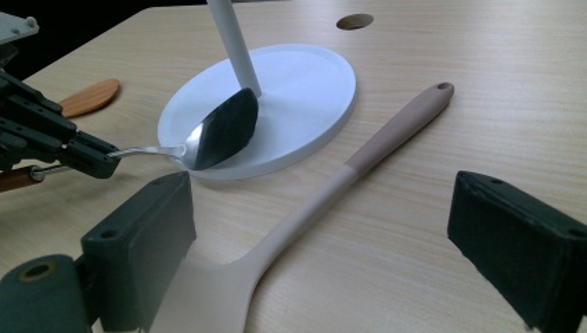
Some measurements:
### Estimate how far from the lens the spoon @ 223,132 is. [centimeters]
About 23.4 cm from the camera.

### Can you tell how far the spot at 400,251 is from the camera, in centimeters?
17.5 cm, roughly.

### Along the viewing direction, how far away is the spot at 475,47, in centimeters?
Roughly 30.1 cm.

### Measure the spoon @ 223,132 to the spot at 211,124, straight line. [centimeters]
It's about 1.1 cm.

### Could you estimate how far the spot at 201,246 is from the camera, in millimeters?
The camera is 208 mm from the spot at 201,246.

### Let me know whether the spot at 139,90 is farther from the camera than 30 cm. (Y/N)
Y

